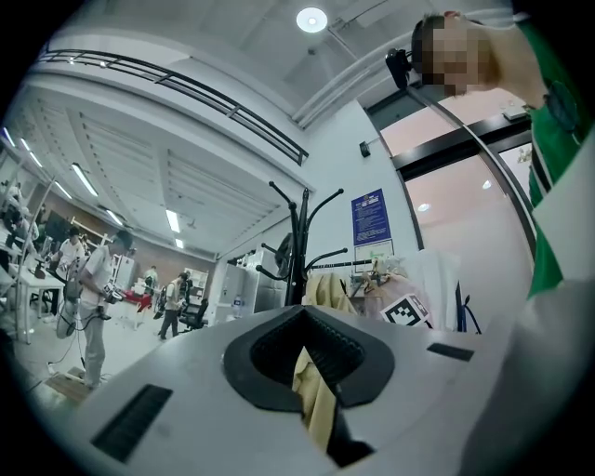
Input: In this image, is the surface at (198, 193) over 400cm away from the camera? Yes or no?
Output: No.
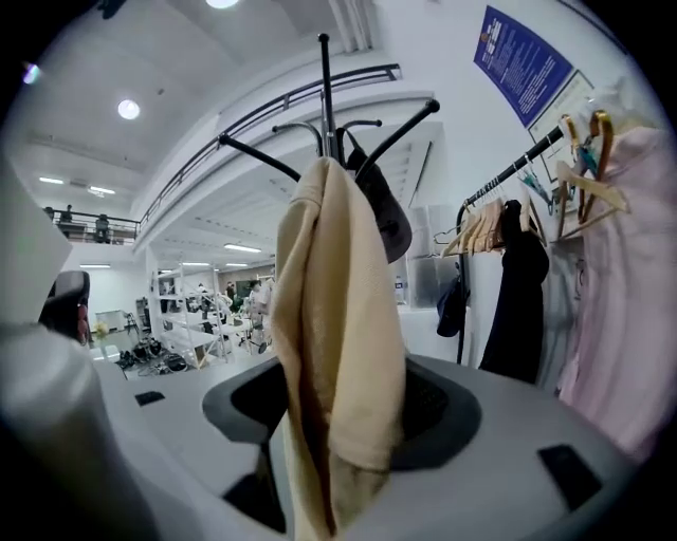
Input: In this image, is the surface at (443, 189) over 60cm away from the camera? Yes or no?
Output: Yes.
